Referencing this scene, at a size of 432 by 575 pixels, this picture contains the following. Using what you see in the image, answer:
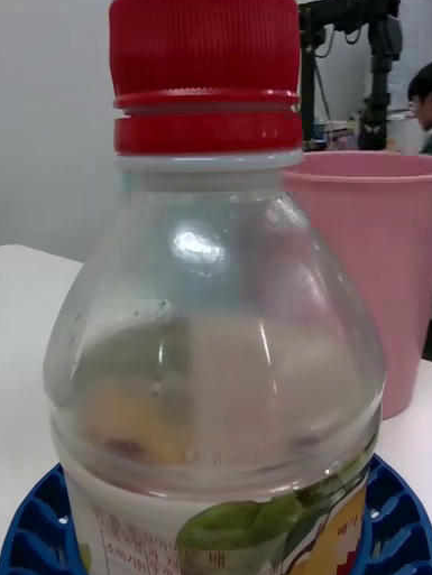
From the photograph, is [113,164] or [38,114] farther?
[113,164]

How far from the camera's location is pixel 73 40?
1.537 m

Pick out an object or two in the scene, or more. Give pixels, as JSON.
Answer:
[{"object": "ridged red cap", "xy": [204, 64]}]

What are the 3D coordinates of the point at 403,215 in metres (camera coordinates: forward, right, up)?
(0.311, 0.132, 0.051)

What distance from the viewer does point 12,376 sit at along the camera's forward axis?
0.488m

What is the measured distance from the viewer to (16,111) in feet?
4.687

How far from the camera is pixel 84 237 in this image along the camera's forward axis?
1.747 m

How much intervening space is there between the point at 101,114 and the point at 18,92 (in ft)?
1.095

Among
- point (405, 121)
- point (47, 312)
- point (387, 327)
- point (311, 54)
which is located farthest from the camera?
point (405, 121)

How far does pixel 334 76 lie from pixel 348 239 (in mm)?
3248

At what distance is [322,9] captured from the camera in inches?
32.68

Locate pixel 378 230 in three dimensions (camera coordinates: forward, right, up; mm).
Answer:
(316, 116, 41)

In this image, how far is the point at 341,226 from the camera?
0.321 meters

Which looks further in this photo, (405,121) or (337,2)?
(405,121)

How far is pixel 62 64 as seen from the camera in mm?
1523

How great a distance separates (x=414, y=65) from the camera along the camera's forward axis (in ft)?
12.120

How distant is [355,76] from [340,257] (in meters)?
3.569

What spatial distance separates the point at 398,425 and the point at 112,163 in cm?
162.7
